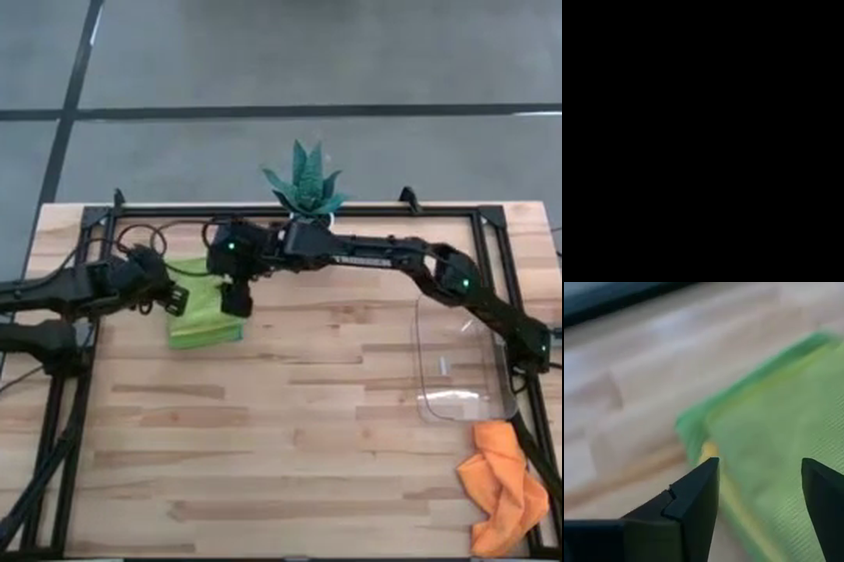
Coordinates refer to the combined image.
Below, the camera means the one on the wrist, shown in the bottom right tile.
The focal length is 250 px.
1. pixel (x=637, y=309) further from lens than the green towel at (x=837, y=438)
yes
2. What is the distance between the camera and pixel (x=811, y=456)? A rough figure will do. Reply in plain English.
That's 14 cm.
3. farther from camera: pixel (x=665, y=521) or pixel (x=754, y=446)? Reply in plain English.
Pixel (x=754, y=446) is the more distant one.
